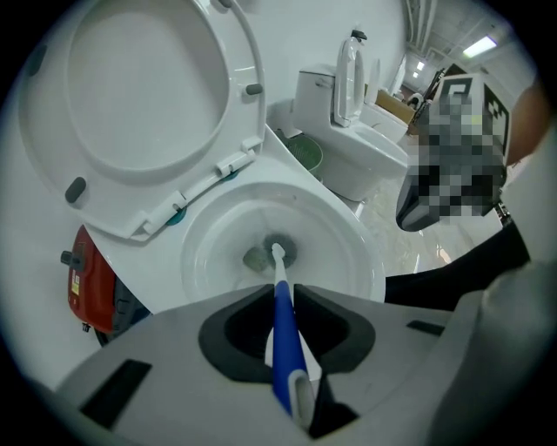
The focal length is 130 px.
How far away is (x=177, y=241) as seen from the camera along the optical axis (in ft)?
0.652

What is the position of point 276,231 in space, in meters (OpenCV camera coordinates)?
(-0.010, 0.027, 0.375)

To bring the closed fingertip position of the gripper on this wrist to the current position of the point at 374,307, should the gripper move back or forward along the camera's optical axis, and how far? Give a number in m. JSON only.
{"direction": "back", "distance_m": 0.051}

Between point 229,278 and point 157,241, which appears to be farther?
point 229,278

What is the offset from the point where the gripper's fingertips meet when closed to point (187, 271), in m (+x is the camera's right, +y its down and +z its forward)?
(-0.177, 0.037, 0.094)

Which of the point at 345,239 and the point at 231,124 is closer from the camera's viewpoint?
the point at 231,124

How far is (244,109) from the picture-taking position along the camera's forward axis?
0.656ft

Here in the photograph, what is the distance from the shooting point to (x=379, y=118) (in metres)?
0.833

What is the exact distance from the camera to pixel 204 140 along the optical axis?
0.180m

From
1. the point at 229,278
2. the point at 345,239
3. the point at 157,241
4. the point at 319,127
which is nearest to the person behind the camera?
the point at 157,241

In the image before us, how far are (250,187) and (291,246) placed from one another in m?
0.194

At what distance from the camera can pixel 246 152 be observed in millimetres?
256

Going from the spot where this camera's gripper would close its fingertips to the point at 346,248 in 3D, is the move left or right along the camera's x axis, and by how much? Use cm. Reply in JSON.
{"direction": "right", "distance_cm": 14.0}

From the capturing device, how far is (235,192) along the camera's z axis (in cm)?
27.9

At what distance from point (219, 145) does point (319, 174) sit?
2.323 feet

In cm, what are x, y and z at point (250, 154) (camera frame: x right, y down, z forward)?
(-6.4, -14.6, 26.3)

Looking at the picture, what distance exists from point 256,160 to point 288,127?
695mm

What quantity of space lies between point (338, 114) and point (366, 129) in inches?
11.47

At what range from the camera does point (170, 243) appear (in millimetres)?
194

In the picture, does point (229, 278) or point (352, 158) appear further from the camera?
point (352, 158)

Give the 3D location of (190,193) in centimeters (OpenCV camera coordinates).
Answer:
(-16.9, -5.3, 21.7)

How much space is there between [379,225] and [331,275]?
0.713m

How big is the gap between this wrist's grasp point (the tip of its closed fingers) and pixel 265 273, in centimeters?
31.6

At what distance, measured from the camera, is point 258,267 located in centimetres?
41.8

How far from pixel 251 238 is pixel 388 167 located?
66.7 cm

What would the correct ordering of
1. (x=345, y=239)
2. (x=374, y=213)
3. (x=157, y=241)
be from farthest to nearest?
(x=374, y=213) > (x=345, y=239) > (x=157, y=241)

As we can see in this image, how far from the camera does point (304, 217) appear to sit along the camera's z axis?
0.332m
